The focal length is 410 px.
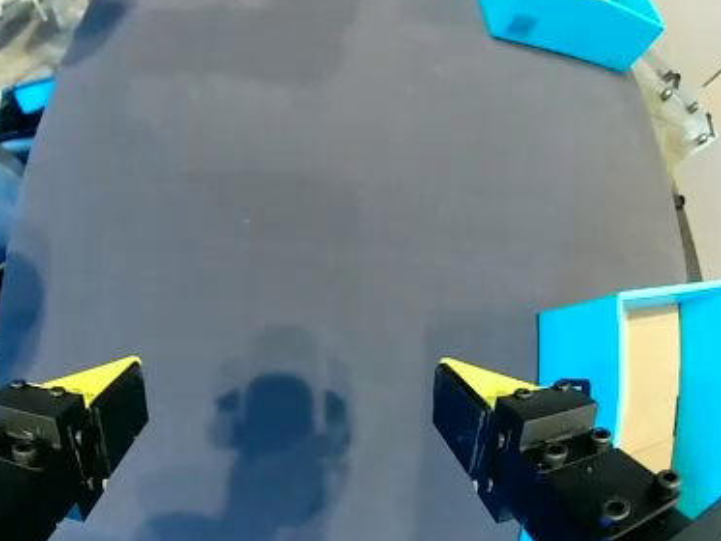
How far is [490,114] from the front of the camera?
1.631ft

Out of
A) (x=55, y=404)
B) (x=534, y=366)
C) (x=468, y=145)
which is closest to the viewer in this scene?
(x=55, y=404)

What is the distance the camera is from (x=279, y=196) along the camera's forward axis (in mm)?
430

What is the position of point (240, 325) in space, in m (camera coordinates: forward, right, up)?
(0.400, -0.120, -0.058)

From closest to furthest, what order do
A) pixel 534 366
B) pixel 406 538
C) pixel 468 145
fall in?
pixel 406 538, pixel 534 366, pixel 468 145

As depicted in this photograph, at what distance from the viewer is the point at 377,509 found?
0.389m

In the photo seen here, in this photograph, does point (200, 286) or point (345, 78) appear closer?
point (200, 286)

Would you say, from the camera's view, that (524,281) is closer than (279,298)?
No

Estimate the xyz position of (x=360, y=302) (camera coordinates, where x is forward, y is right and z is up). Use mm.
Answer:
(425, 0, -33)

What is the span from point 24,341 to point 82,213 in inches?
6.77

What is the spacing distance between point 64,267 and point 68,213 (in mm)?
66

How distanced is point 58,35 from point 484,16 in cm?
173.8

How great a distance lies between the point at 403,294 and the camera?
434 mm

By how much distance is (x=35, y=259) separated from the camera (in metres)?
0.365

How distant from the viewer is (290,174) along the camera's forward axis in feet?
1.433

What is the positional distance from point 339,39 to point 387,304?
1.151 ft

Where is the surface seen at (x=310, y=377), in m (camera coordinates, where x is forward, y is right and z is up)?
(0.403, -0.048, -0.110)

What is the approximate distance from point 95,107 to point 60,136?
61 mm

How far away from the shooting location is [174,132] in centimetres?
42.2

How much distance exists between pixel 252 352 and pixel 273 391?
0.149 ft

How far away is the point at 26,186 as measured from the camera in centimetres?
37.5

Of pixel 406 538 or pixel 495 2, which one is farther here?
pixel 495 2

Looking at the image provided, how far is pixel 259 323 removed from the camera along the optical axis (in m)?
0.403
